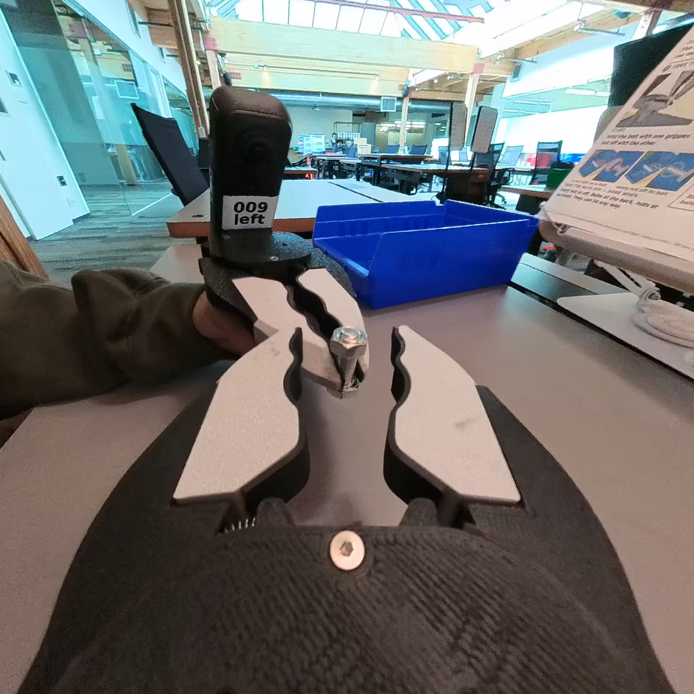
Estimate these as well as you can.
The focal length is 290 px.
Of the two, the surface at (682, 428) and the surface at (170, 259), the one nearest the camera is the surface at (682, 428).
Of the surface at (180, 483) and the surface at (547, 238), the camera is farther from the surface at (547, 238).
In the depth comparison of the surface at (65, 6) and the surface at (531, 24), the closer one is the surface at (65, 6).
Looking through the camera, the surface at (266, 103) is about 162 mm away.
